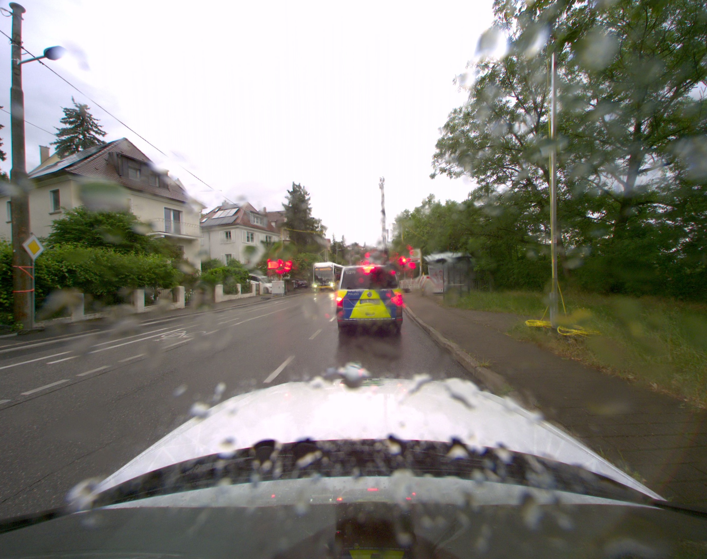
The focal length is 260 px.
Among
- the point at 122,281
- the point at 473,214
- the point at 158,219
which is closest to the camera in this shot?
the point at 122,281

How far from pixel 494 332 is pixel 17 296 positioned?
43.8 feet

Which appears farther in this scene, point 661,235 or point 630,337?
point 661,235

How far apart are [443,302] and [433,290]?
231 inches

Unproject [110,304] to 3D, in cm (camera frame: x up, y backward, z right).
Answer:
(-108, -1086, -1020)

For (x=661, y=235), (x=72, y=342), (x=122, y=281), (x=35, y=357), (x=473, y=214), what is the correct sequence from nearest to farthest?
(x=35, y=357) < (x=72, y=342) < (x=661, y=235) < (x=122, y=281) < (x=473, y=214)

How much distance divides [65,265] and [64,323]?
75.8 inches

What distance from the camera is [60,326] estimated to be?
8717 millimetres

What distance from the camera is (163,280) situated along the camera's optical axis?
43.1ft

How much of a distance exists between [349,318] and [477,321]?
4.08 m

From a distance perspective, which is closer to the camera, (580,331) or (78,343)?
(580,331)

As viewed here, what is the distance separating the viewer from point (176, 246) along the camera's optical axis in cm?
2129

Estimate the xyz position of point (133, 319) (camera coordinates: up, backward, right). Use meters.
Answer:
(-1.56, -9.98, -8.50)

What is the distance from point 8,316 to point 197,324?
4853 mm

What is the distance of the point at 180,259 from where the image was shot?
20.4m

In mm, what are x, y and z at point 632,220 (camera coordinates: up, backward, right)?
(2707, -12569, 13018)

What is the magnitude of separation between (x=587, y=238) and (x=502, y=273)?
17.5 ft

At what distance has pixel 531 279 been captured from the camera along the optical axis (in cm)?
1486

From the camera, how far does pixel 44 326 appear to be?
8.41 metres

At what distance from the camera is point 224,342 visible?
6.60 metres

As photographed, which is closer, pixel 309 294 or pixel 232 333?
pixel 232 333

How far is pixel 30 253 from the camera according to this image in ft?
25.4

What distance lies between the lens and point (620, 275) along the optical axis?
12.5 m
